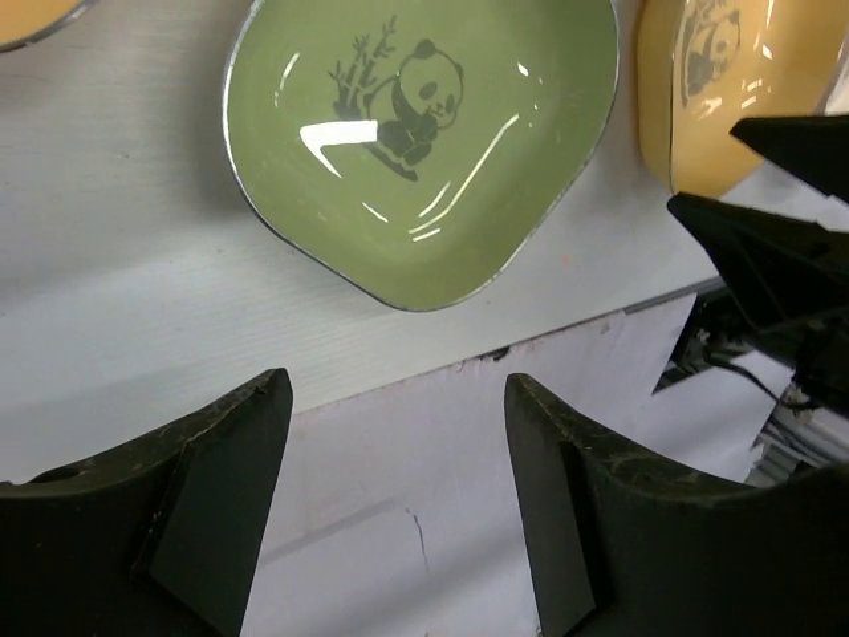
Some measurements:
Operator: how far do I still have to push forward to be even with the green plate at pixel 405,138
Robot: 0.114 m ahead.
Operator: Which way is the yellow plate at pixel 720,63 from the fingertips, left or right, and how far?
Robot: My estimate is 0.180 m to the right.
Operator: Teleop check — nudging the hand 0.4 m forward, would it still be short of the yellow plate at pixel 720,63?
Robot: no
